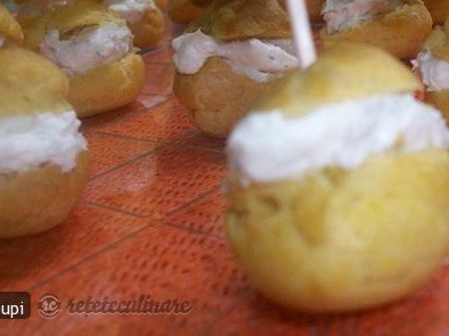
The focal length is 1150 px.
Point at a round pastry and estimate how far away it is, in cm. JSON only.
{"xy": [342, 185], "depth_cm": 19.5}
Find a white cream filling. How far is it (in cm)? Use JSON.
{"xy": [332, 137], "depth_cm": 19.4}
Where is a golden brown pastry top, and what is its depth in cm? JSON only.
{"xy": [340, 80], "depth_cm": 19.9}
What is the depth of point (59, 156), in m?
0.254
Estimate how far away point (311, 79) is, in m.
0.200
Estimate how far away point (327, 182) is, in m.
0.196
